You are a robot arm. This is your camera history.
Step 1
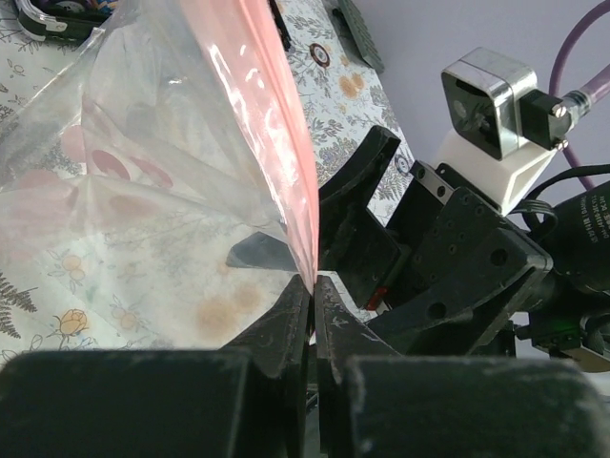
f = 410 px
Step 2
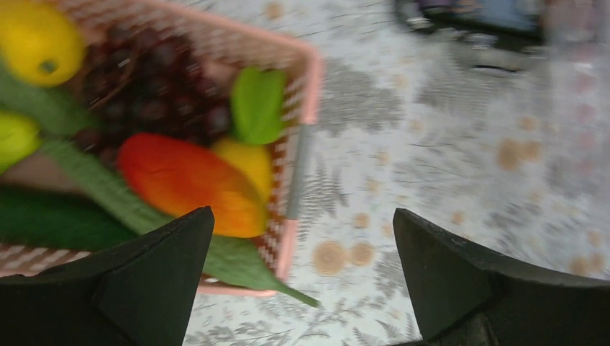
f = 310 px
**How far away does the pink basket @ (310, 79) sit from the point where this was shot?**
approx. 25.4 centimetres

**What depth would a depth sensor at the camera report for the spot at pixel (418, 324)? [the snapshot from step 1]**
approx. 17.1 centimetres

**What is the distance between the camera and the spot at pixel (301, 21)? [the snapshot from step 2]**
approx. 33.8 centimetres

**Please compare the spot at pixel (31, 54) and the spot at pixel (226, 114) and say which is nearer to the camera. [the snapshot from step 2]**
the spot at pixel (31, 54)

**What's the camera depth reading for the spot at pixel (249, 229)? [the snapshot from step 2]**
approx. 22.5 centimetres

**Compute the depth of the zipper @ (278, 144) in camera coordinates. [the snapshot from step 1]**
approx. 10.5 centimetres

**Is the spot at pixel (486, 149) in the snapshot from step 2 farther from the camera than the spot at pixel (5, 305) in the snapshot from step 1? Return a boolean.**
true

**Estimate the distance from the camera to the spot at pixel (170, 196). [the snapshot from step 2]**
approx. 20.5 centimetres

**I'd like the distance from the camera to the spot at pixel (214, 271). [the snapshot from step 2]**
approx. 23.6 centimetres

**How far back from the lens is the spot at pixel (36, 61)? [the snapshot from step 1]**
approx. 34.1 centimetres

